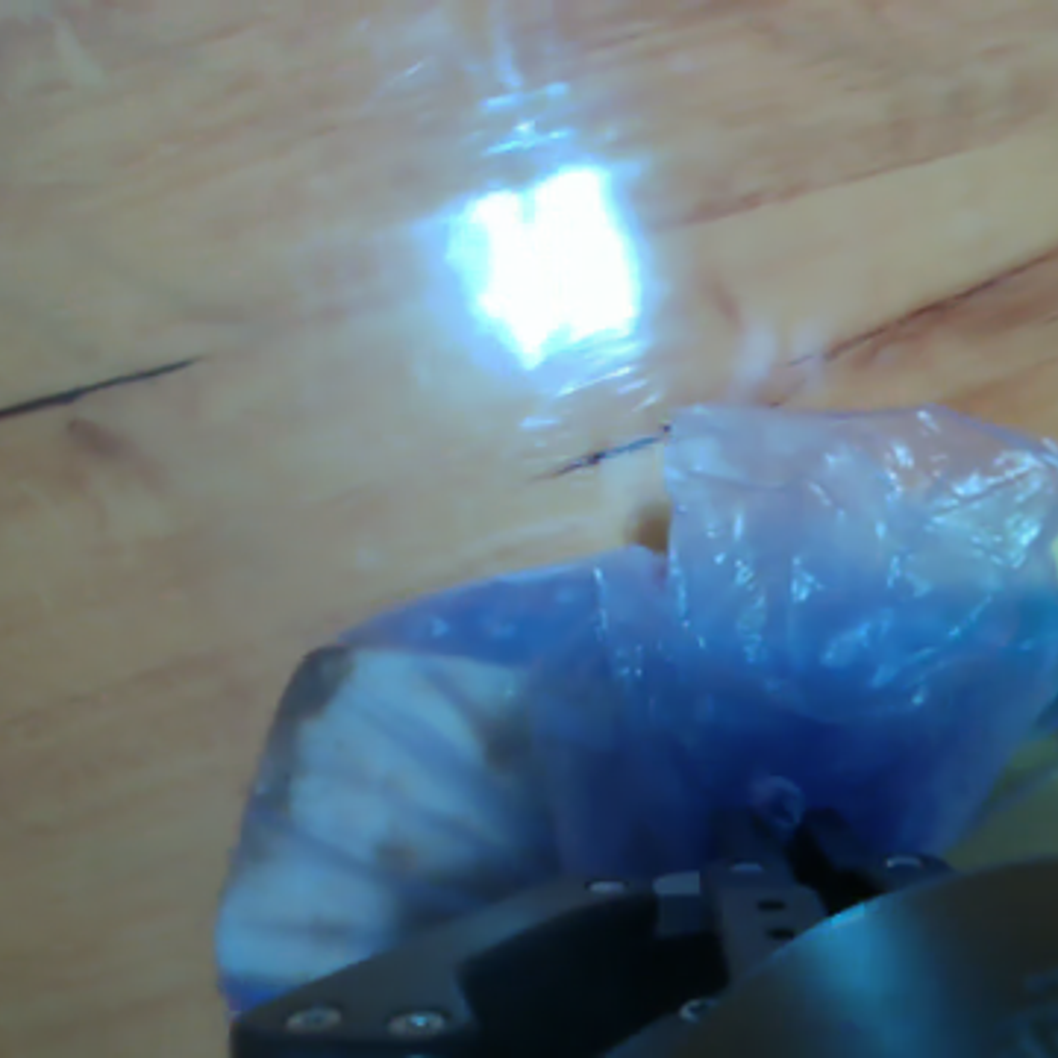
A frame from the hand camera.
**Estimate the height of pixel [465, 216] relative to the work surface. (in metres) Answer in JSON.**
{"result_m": 0.000}

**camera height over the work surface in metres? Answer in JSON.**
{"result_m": 0.378}

